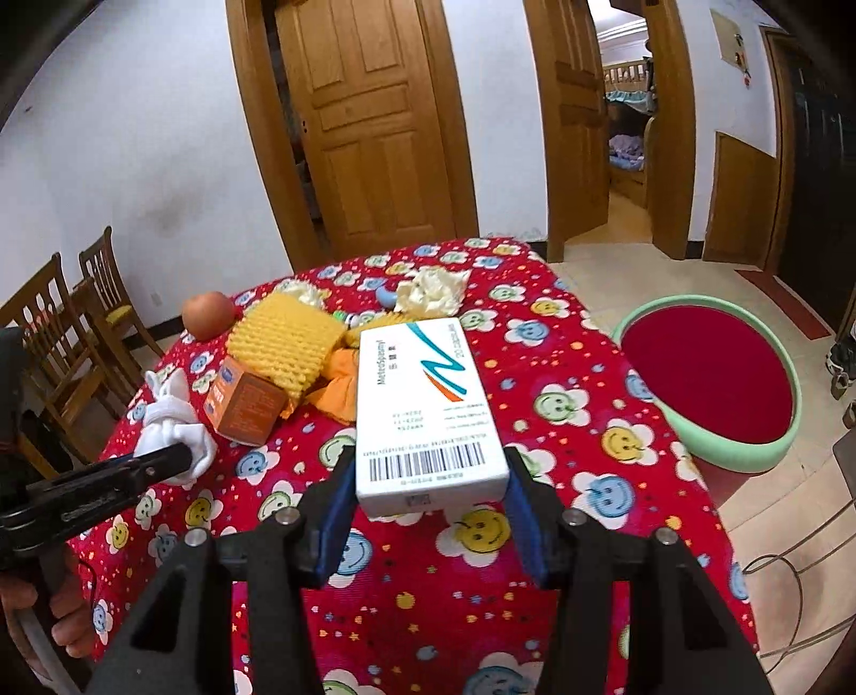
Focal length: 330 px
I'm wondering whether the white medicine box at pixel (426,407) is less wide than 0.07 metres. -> Yes
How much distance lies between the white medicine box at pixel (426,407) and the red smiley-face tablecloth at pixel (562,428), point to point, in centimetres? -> Somewhere around 11.7 centimetres.
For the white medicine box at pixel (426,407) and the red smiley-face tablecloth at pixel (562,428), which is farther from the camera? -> Probably the red smiley-face tablecloth.
